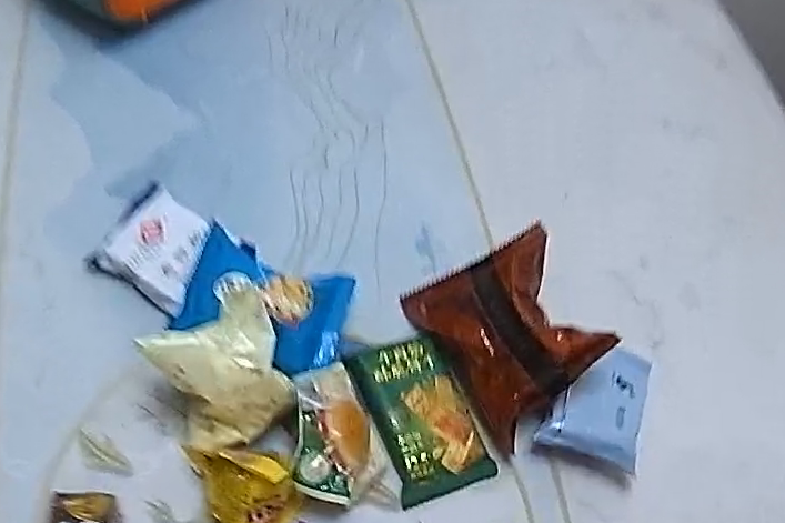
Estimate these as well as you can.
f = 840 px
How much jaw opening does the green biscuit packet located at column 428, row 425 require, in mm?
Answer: Approximately 48 mm.
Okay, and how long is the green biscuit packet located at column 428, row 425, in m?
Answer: That's around 0.082 m.
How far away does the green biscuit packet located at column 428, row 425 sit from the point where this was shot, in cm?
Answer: Estimated at 41.8 cm.
